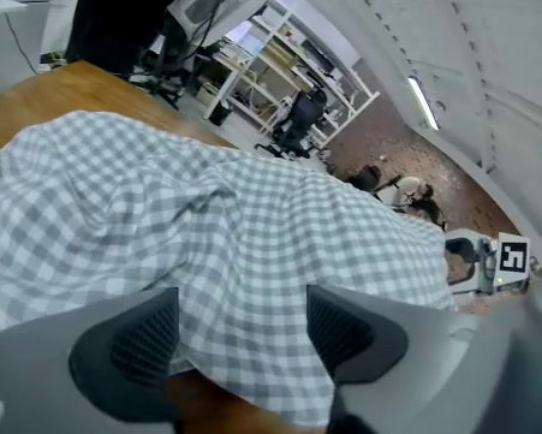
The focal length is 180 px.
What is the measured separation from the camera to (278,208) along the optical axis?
1.102 feet

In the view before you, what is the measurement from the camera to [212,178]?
0.259 metres

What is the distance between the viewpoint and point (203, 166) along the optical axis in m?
0.281

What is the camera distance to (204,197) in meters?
0.233

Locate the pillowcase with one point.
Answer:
(155, 214)

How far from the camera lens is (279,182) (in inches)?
14.30

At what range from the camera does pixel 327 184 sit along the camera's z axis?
1.168 ft

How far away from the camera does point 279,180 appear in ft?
1.193
